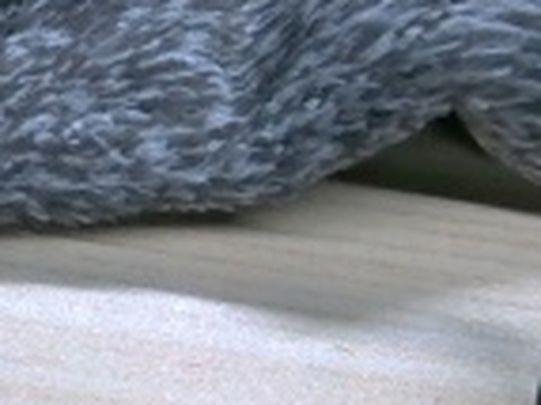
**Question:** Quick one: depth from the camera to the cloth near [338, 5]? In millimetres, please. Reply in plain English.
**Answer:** The range from the camera to the cloth near [338, 5] is 102 mm.

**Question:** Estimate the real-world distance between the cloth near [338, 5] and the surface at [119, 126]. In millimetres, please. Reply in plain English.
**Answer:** A straight line from the cloth near [338, 5] to the surface at [119, 126] would be 29 mm long.

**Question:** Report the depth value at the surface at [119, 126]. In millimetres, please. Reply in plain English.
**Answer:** From the viewpoint of this photo, the surface at [119, 126] is 101 mm away.

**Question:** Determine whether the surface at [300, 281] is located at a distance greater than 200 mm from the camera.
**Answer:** no

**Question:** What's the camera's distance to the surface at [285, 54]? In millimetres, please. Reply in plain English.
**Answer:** The estimated depth of the surface at [285, 54] from the camera is 104 mm.

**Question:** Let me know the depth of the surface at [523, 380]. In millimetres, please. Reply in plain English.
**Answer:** The surface at [523, 380] appears at a camera distance of 115 mm.

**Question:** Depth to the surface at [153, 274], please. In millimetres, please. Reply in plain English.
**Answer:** The distance from the camera to the surface at [153, 274] is 111 mm.

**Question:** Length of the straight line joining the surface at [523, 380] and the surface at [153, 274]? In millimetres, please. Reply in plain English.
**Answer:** The straight-line distance between the surface at [523, 380] and the surface at [153, 274] is 49 mm.

